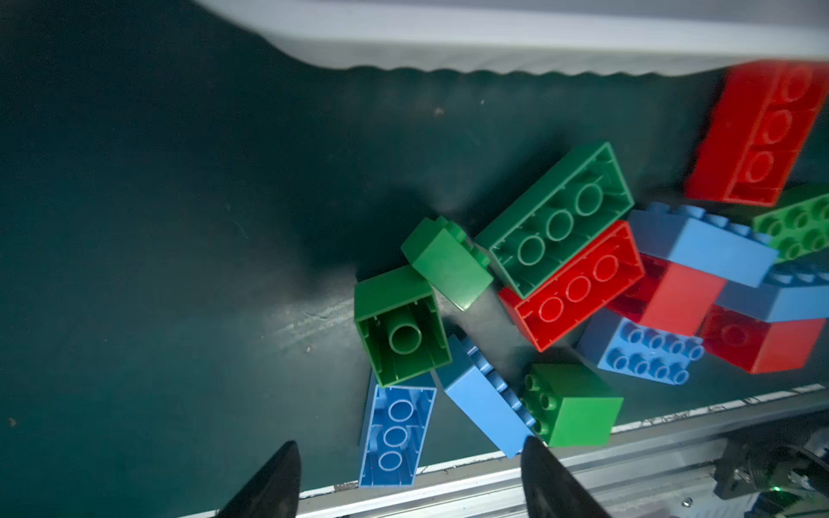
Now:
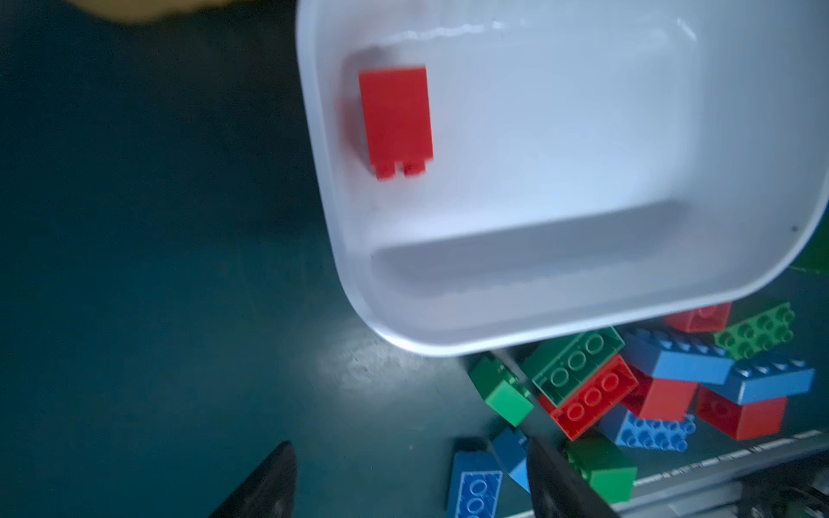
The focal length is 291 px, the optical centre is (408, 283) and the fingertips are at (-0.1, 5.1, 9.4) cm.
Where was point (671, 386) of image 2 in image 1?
[692, 278]
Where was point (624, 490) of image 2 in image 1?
[601, 432]
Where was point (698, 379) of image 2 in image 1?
[727, 275]
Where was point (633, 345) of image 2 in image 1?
[643, 217]
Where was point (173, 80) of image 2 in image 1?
out of view
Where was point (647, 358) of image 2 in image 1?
[665, 232]
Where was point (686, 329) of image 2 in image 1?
[723, 198]
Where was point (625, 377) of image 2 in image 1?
[627, 262]
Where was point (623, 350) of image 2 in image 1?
[630, 215]
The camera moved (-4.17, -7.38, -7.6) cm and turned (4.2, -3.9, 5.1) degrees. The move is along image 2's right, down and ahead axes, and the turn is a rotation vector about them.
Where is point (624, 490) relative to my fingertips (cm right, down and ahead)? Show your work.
Match in image 1: (601, 432)
Lens distortion: small, but non-square pixels can throw off triangulation
Depth ~ 23.2 cm
Right of the camera ~ 17.3 cm
Down from the camera ~ 15.3 cm
From the fingertips = (right, down, depth) - fingertips = (17.3, 15.3, 23.2) - (-0.1, 5.1, 9.4) = (17.4, 10.2, 13.8) cm
Between the fingers? no
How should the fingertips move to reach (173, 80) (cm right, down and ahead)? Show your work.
Match in image 1: out of view, so can't triangulate
Depth ~ 15.0 cm
Right of the camera ~ -12.1 cm
Down from the camera ~ -9.8 cm
From the fingertips = (right, down, depth) - fingertips = (-12.1, -9.8, 15.0) - (-0.1, 5.1, 9.4) = (-12.0, -14.9, 5.6) cm
Between the fingers? no
